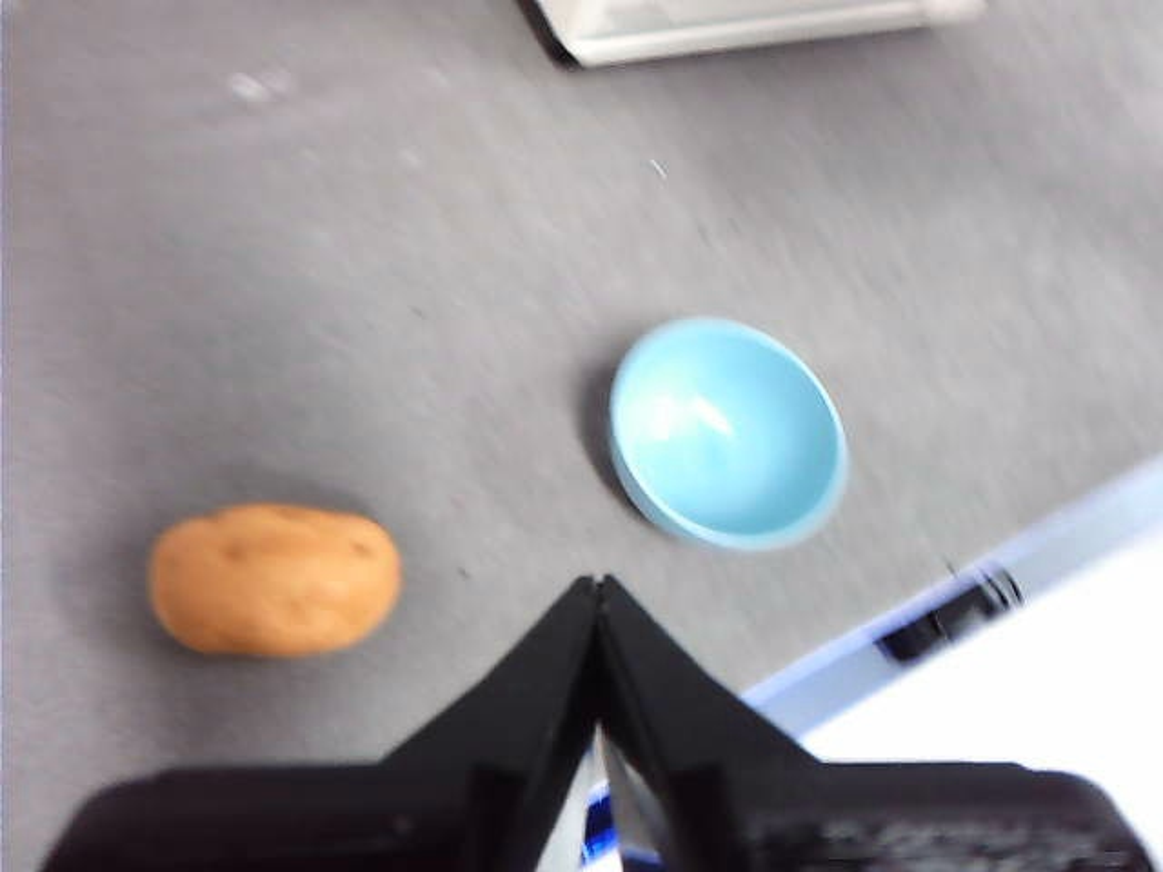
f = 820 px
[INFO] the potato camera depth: 12 in
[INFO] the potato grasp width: 2 in
